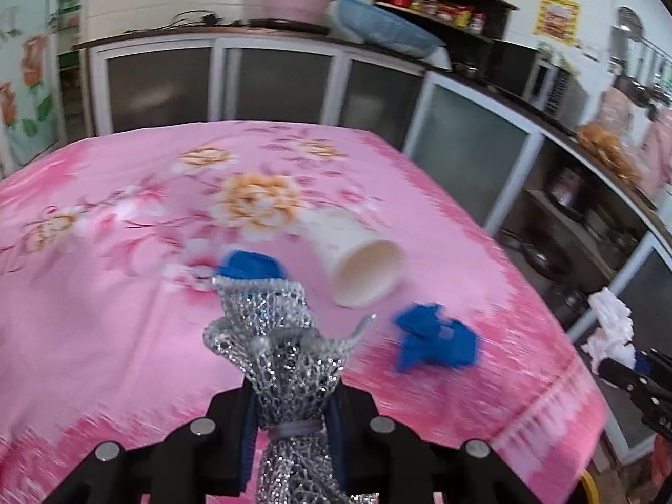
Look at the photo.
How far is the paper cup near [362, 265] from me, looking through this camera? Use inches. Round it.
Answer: roughly 10 in
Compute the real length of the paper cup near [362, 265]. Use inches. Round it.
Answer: roughly 4 in
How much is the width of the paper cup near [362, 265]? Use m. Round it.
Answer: roughly 0.06 m
